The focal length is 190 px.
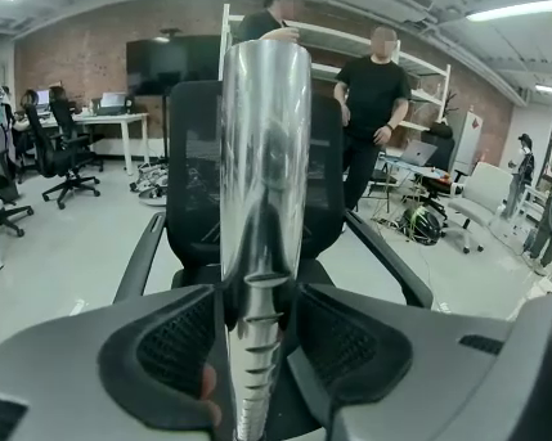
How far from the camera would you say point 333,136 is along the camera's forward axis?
0.542 m

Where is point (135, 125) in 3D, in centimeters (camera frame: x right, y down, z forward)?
(-222.1, -146.4, 241.4)

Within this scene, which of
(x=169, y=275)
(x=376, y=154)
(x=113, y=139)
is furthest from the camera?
(x=113, y=139)

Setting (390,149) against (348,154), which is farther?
(390,149)

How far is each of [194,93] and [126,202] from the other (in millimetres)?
1791

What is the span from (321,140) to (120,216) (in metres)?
1.796

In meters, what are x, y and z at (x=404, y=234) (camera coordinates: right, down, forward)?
(1.325, 0.174, 1.869)

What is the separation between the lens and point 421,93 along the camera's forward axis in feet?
6.916

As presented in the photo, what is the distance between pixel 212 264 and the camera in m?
0.602

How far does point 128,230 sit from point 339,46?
328.9 cm

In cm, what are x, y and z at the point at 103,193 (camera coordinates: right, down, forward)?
(-192.3, -24.6, 171.1)

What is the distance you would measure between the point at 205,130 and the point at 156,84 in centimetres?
242.8

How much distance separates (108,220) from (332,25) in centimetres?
377.5

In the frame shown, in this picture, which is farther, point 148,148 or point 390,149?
point 390,149

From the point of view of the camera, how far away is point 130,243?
1237 mm

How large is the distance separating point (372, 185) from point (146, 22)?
13.917 ft

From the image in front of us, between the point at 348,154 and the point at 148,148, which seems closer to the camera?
the point at 348,154

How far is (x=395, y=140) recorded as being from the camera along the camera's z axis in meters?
2.981

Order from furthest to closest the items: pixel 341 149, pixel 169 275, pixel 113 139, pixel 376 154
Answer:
pixel 113 139 → pixel 376 154 → pixel 169 275 → pixel 341 149

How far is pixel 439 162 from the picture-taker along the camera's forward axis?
7.748 ft

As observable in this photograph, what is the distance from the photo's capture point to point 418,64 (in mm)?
1916

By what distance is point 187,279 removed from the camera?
0.542 metres

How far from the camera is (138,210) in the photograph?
1593 millimetres
